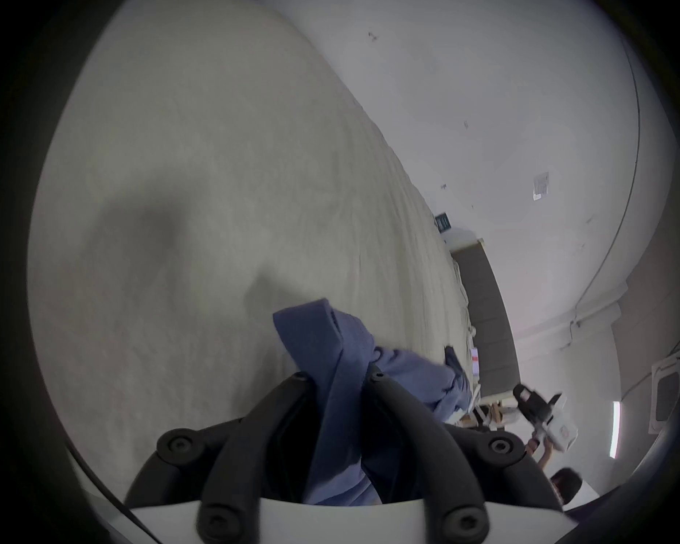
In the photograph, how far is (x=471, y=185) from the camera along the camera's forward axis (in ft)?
3.715

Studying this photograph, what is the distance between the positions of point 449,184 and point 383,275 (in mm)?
1256

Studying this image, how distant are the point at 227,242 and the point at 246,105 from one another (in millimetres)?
136

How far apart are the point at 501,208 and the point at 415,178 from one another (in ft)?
2.564

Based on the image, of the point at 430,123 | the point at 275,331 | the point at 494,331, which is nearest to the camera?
the point at 275,331

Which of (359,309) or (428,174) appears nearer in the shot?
(359,309)

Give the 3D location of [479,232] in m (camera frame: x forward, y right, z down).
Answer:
(1.461, 1.166, -0.334)

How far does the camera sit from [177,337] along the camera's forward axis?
65mm

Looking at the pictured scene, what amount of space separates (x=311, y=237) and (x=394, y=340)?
15.8 centimetres

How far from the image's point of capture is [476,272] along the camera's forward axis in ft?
4.334

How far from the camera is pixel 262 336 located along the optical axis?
0.100 m

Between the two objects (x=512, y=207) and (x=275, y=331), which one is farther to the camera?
(x=512, y=207)

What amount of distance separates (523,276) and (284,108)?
2.841m

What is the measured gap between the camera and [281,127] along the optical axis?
0.540 ft

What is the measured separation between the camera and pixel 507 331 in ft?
3.240

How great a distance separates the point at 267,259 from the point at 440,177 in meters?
1.355

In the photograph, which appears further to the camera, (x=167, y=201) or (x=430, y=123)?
(x=430, y=123)

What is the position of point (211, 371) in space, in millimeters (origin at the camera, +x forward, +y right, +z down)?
(72, -56, 43)

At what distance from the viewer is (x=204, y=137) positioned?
93mm

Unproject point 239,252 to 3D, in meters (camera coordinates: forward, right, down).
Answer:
(0.103, -0.054, -0.011)

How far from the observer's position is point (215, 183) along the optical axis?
97 millimetres

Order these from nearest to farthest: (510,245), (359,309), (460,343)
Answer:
(359,309) < (460,343) < (510,245)

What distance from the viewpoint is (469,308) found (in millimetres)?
1220
